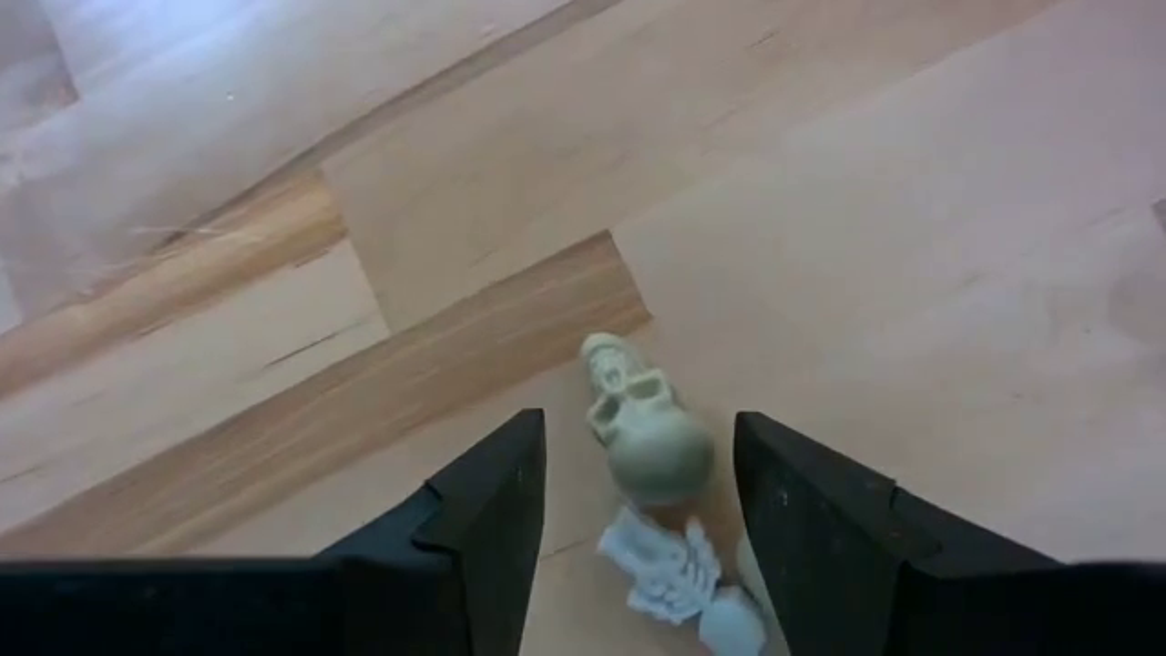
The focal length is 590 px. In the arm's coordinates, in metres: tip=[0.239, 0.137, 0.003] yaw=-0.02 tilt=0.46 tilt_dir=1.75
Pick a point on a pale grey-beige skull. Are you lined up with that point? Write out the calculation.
Pale grey-beige skull: pixel (642, 434)
Where the gripper would land: (642, 436)
Offset right in the picture ≈ 0.000 m
Offset up in the picture ≈ 0.000 m
Picture right, in the arm's axes = (cos(yaw), sin(yaw)) = (cos(-0.02), sin(-0.02)) = (1.000, -0.020)
Picture up, in the arm's axes = (-sin(yaw), cos(yaw)) = (0.020, 1.000)
Move = offset right × picture right + offset up × picture up = 0.000 × (1.000, -0.020) + 0.000 × (0.020, 1.000) = (0.000, 0.000) m
Goal = tip + move = (0.239, 0.137) + (0.000, 0.000) = (0.239, 0.137) m
Distance to move = √(0.000² + 0.000²) = 0.000 m
Lined up (within 0.02 m)? 0.000 < 0.02, so yes
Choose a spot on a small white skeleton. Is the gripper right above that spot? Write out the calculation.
Small white skeleton: pixel (673, 569)
Where the gripper would land: (642, 436)
Offset right in the picture ≈ 0.004 m
Offset up in the picture ≈ -0.024 m
Picture right, in the arm's axes = (cos(yaw), sin(yaw)) = (cos(-0.02), sin(-0.02)) = (1.000, -0.020)
Picture up, in the arm's axes = (-sin(yaw), cos(yaw)) = (0.020, 1.000)
Move = offset right × picture right + offset up × picture up = 0.004 × (1.000, -0.020) + (-0.024) × (0.020, 1.000) = (0.004, -0.024) m
Goal = tip + move = (0.239, 0.137) + (0.004, -0.024) = (0.243, 0.113) m
Distance to move = √(0.004² + (-0.024)²) = 0.024 m
Lined up (within 0.02 m)? 0.024 ≥ 0.02, so no
